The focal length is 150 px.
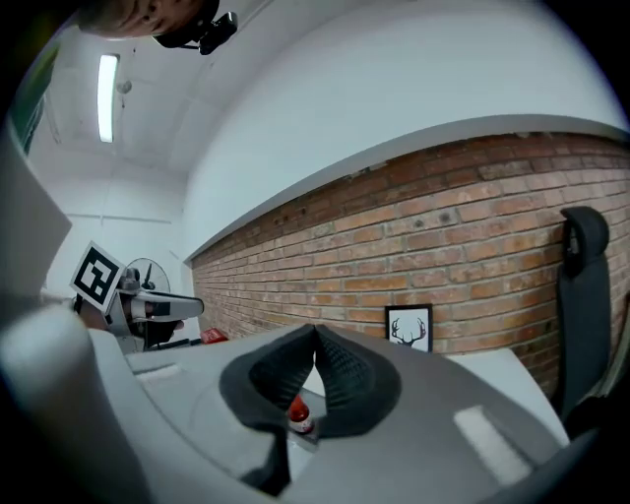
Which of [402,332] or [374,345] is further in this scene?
[402,332]

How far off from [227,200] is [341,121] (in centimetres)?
82.8

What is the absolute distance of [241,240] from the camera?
3.354 feet

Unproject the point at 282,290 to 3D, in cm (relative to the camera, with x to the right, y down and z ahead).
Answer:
(-18.0, 22.0, 75.8)

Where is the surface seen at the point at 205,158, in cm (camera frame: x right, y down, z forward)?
(-140.4, -114.5, 145.5)

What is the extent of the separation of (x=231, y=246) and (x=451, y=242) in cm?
133.6

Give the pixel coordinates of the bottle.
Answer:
(298, 416)

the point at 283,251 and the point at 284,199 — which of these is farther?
the point at 283,251

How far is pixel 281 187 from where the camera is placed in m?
0.578

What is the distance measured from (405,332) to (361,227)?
38.9 cm

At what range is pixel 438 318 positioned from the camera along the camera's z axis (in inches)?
14.53

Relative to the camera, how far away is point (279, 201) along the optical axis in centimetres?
66.0

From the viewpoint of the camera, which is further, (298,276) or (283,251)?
(283,251)

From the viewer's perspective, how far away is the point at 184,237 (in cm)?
190.3

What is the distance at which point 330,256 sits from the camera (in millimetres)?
604

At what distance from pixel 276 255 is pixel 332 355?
74.8 centimetres

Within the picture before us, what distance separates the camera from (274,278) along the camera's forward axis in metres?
0.797

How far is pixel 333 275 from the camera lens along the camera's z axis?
0.592 m
